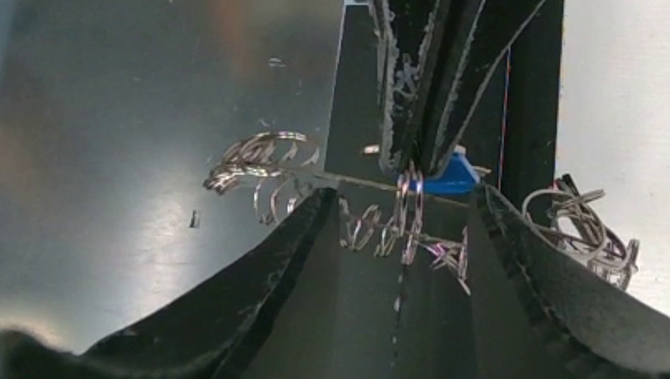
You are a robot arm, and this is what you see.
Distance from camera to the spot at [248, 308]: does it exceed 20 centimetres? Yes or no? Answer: no
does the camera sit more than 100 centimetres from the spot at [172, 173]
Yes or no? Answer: no
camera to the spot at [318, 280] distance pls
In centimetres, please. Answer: 10.4 centimetres
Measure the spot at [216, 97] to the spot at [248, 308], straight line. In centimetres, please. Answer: 50.4 centimetres
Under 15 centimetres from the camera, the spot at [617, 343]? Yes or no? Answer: yes
